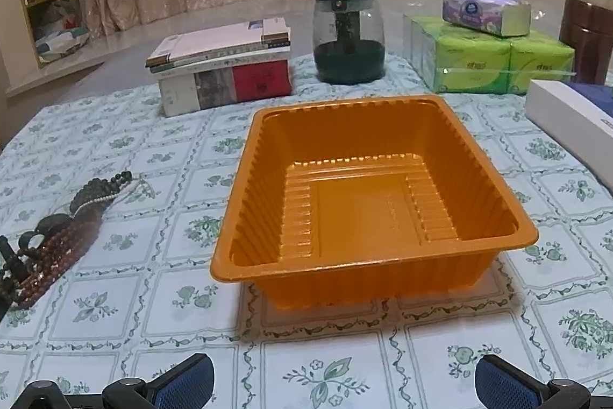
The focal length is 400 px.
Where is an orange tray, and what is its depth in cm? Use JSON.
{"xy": [356, 201], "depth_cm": 38.3}
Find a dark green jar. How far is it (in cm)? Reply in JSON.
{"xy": [347, 16], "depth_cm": 56.4}
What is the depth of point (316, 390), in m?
0.244
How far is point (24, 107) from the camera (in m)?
1.256
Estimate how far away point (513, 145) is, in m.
0.448
